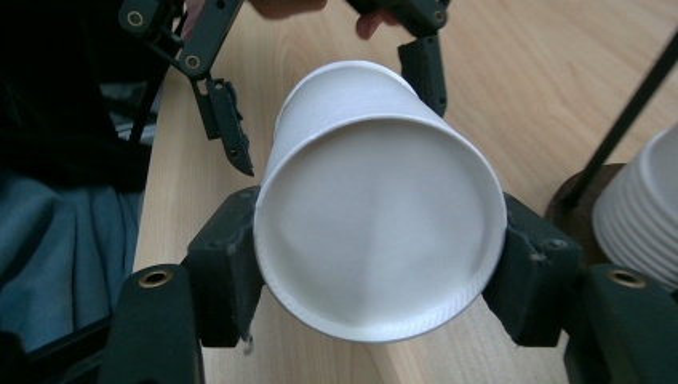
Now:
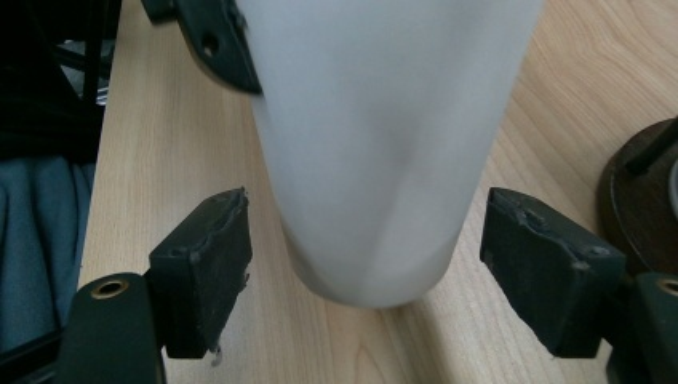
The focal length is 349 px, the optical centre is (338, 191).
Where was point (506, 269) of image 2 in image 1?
on the gripper
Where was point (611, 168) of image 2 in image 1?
[552, 203]
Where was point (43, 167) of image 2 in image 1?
[98, 194]
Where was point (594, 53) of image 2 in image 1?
[545, 113]
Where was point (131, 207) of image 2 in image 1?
[174, 226]
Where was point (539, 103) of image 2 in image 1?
[502, 151]
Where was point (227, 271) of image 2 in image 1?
on the gripper
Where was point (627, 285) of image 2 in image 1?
on the gripper
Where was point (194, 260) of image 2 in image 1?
on the gripper
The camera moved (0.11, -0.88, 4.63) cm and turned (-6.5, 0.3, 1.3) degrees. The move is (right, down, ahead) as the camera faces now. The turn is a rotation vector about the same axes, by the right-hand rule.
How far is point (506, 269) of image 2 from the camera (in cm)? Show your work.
Match in image 1: it moves with the camera, so can't triangulate
Depth ≈ 8.8 cm
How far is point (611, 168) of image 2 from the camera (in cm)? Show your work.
Match in image 1: (552, 203)
Lens distortion: small
With the camera's turn undone = (552, 203) rotated by (6.5, -0.3, -1.3) degrees = (550, 159)
Disparity in x = 550 − 611 = -61 px
Pixels from centre = 550 − 338 = 212 px
Depth = (focal length × move right − pixels from centre × move ahead) ÷ disparity = (349 × 0.11 − 212 × 4.63) ÷ (-61) = (38.39 − 981.56) ÷ (-61) = -943.17 ÷ (-61) = 15.5 cm
